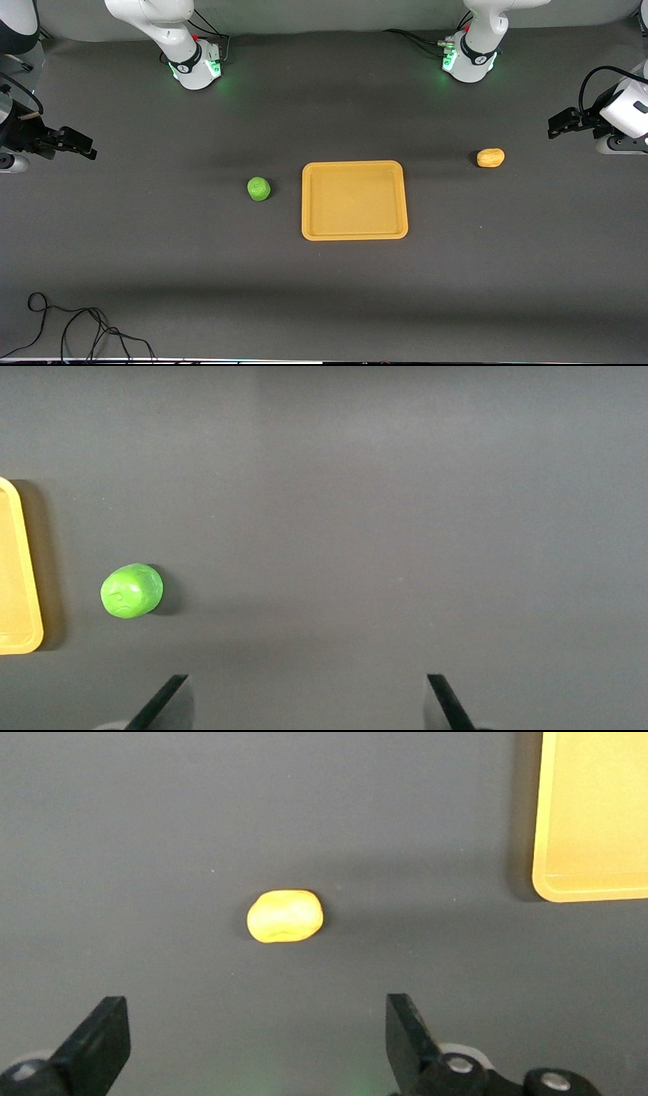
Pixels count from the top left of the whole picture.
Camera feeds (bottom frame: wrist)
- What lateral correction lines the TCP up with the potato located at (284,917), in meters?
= 0.008 to the right
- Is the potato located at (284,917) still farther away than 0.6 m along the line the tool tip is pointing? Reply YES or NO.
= NO
